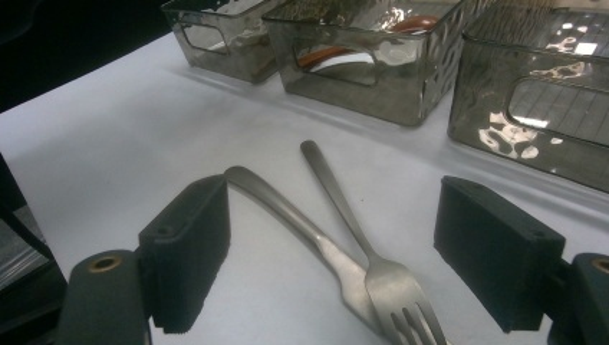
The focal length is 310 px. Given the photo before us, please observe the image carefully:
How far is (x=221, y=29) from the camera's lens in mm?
324

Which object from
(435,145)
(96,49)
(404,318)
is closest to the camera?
(404,318)

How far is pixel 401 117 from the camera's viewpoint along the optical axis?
249 millimetres

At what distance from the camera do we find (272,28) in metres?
0.28

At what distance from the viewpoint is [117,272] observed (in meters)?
0.06

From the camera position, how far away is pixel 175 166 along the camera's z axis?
0.28m

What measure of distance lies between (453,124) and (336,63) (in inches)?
4.04

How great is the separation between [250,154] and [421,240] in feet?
0.50

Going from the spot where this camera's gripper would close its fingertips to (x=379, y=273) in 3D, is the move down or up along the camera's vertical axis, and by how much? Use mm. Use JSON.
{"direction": "down", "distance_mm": 42}

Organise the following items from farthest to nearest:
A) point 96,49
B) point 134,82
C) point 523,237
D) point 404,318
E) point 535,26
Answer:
point 96,49 > point 134,82 > point 535,26 > point 404,318 > point 523,237

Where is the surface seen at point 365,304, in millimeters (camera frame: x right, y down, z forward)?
(32, 68, 162)

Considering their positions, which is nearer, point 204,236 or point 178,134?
point 204,236

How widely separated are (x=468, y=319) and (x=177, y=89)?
37.2 cm

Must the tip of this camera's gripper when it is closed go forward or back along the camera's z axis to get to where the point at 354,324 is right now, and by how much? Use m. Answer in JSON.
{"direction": "forward", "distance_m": 0.046}

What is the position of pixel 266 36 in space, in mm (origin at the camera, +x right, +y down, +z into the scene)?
(-39, -142, 327)

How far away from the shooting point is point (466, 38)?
0.17 meters

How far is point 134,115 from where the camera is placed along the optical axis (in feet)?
1.17

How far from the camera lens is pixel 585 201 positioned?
0.591 ft

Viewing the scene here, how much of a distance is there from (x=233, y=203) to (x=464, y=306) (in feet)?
0.53

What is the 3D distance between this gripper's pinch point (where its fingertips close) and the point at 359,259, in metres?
0.09

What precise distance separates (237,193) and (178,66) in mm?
280

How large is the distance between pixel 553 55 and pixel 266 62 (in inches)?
10.23

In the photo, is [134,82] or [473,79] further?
[134,82]

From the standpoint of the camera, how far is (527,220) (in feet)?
0.23

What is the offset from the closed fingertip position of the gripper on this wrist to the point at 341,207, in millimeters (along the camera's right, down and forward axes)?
(16, 17, 96)

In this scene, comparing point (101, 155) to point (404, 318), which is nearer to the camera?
point (404, 318)

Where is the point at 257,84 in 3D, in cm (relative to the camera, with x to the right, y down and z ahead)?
(-5.2, -10.0, 35.2)
